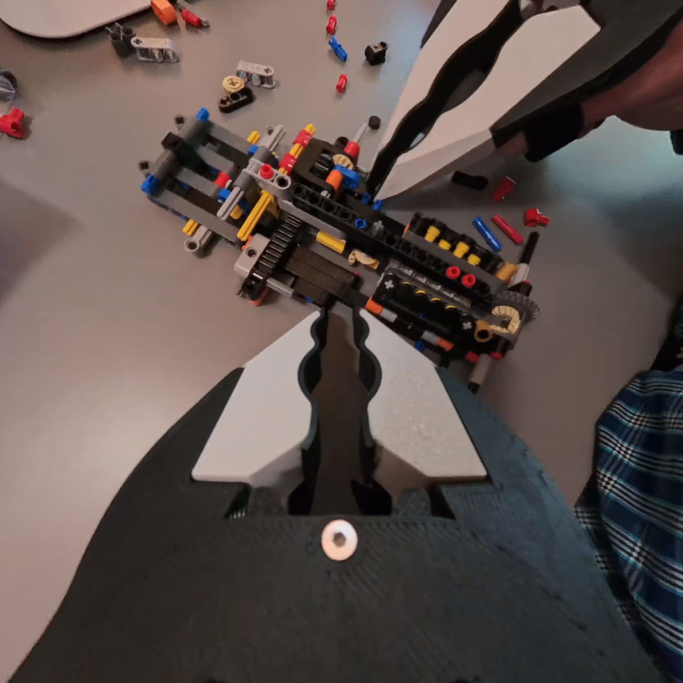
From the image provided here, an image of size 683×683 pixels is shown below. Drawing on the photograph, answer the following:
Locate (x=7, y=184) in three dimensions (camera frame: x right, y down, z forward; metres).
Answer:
(-0.173, -0.081, 0.148)

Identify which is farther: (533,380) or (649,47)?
(533,380)

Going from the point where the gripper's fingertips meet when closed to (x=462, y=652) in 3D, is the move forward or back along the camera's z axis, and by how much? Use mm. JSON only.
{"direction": "back", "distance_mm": 113}

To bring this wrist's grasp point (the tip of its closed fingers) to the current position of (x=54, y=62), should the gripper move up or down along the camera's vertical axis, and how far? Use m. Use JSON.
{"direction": "up", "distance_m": 0.148}

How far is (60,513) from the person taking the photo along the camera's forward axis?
12.0 centimetres

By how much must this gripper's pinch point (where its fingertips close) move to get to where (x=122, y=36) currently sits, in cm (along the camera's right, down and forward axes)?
(-12.9, -16.4, 1.7)

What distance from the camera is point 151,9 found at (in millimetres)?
187

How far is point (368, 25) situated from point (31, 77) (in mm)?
218

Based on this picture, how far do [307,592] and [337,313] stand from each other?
0.126 meters

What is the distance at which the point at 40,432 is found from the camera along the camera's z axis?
0.125m

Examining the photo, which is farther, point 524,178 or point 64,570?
point 524,178

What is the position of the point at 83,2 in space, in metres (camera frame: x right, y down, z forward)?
(-0.159, -0.209, 0.176)

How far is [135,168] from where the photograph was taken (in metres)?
0.160

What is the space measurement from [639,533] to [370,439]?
151 mm

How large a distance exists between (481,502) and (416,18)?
32.3 cm

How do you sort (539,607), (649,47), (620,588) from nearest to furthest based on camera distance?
(539,607)
(649,47)
(620,588)

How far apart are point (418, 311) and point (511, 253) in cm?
8.9

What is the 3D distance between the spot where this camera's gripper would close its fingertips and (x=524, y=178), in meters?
0.164

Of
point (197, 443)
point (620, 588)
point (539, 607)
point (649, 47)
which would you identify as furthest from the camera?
point (620, 588)

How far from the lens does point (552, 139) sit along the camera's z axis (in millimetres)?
137

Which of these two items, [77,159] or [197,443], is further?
[77,159]

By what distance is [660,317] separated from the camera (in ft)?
0.607

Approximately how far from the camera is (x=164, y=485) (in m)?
0.061

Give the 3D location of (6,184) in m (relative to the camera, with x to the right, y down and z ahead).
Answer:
(-0.173, -0.081, 0.148)

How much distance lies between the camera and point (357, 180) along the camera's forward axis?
5.87 inches

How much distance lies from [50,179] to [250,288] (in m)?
0.123

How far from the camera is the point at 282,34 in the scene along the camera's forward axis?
19.7 centimetres
